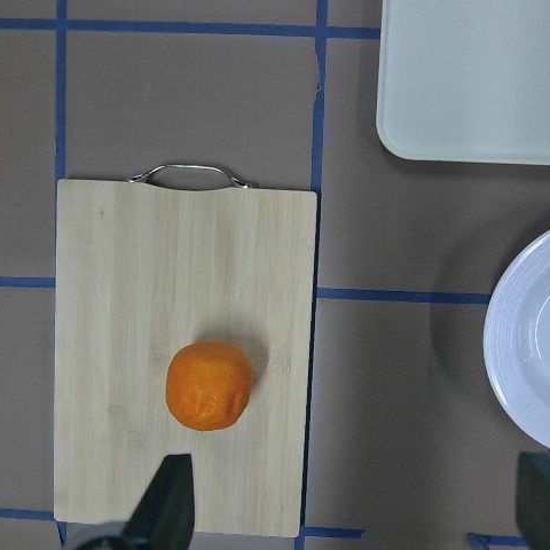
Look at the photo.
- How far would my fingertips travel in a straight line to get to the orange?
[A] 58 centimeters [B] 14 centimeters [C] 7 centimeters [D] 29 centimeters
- [D] 29 centimeters
